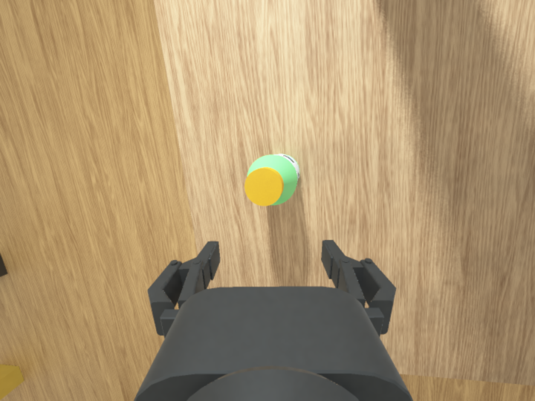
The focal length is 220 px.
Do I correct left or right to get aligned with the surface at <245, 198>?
left

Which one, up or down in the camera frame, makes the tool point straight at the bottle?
up

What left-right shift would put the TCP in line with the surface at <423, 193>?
0.196 m right

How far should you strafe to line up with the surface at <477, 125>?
0.240 m right

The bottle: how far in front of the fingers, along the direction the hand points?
0.007 m

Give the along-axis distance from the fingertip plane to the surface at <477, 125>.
0.109 m

